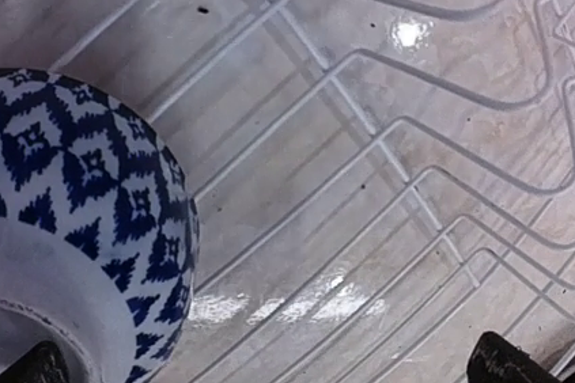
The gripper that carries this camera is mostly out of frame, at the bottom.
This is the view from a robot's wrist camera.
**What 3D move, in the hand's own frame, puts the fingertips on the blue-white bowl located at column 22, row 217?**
left 5.0 cm, up 3.2 cm and forward 1.0 cm

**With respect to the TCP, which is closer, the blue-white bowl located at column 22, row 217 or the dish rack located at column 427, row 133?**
blue-white bowl

